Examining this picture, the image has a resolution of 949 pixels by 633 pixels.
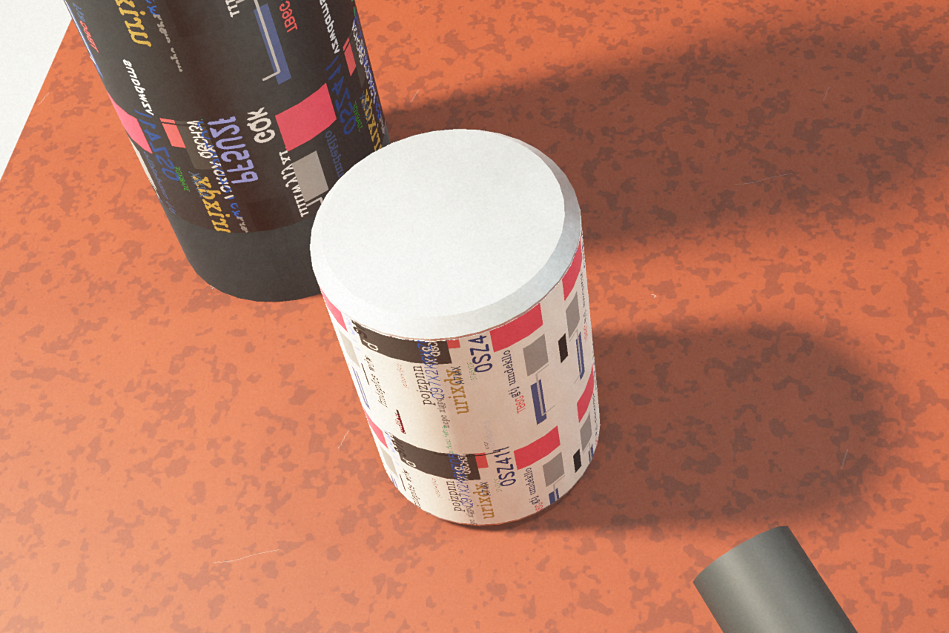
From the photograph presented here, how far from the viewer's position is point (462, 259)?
345mm

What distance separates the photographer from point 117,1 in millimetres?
377

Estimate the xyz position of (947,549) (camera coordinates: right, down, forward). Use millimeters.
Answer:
(142, 70, 396)

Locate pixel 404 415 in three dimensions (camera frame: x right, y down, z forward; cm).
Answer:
(-2.0, 2.8, 37.2)

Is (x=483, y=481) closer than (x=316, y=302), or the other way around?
(x=483, y=481)

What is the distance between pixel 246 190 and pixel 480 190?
11.1 centimetres

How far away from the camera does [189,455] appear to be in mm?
451

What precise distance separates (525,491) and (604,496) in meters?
0.03

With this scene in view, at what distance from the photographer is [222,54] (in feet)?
1.28

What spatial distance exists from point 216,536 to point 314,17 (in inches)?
6.67

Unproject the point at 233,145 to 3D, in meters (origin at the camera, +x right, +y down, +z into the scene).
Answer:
(-0.077, -0.055, 0.421)

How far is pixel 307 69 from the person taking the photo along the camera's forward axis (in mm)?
412

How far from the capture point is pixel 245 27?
1.271 feet

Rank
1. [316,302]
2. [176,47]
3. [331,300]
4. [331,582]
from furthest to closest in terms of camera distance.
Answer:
1. [316,302]
2. [331,582]
3. [176,47]
4. [331,300]

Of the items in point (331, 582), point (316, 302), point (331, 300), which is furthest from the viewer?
point (316, 302)

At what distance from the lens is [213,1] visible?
1.236 feet

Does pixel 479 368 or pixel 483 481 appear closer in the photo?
pixel 479 368

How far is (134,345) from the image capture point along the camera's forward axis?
0.48 m

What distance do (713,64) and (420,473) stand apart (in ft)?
0.75

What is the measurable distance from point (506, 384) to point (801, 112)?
217 millimetres

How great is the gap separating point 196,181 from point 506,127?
0.462 ft

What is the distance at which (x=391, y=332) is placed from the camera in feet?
1.11
